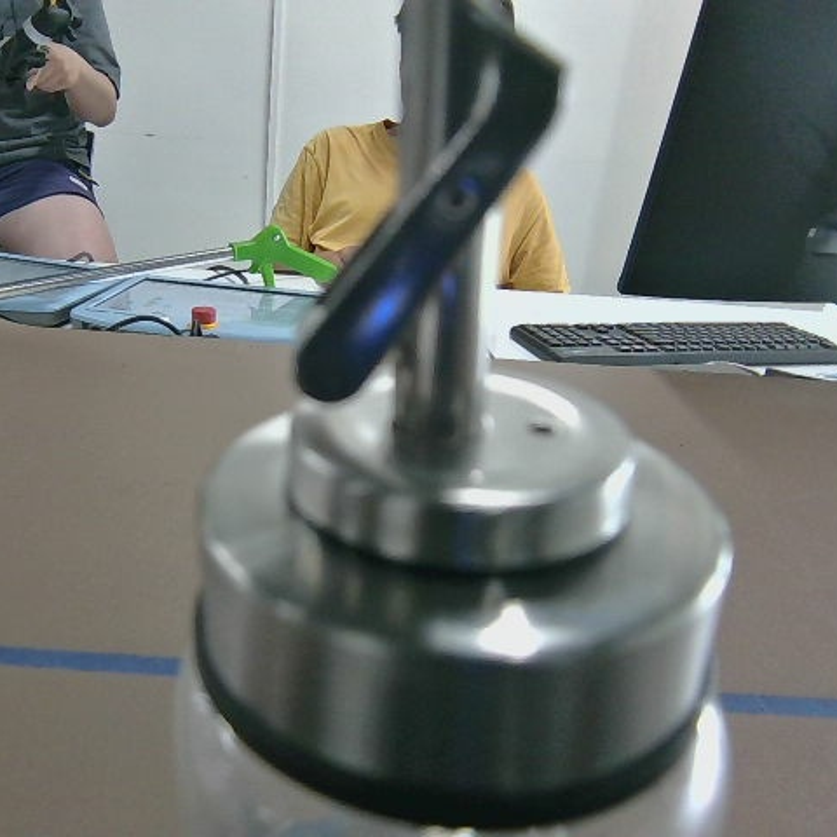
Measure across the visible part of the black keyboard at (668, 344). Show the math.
Actual size: about 43.7 cm
Edge pixels: (520, 344), (836, 344)
Size in the image = 836 - 520 = 316 px
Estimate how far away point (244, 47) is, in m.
2.301
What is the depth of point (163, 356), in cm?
62.2
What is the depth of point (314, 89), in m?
2.357
